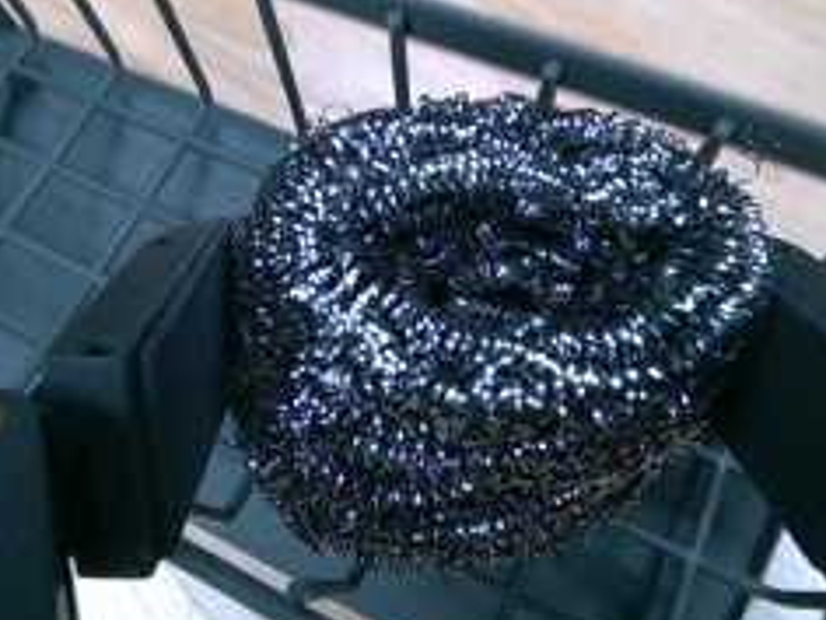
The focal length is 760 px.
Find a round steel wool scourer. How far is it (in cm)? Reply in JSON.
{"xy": [502, 257], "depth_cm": 8.9}
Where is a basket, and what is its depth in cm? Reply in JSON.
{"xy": [40, 113], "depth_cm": 19.8}
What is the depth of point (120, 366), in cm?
6.6
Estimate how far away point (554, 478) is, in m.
0.08
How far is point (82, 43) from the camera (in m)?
0.25
